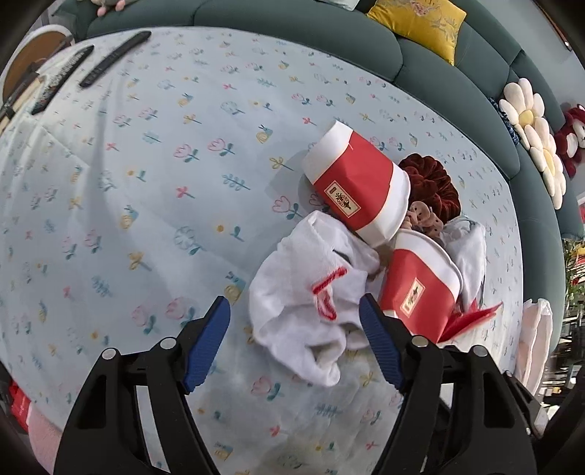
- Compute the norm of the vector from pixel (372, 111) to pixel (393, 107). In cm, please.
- around 5.1 cm
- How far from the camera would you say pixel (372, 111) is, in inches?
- around 9.5 in
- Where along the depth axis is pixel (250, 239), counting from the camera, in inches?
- around 6.3 in
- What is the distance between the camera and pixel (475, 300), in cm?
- around 19.2 cm
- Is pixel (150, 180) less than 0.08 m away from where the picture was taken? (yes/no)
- no
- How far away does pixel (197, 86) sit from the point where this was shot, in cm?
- around 19.0 cm
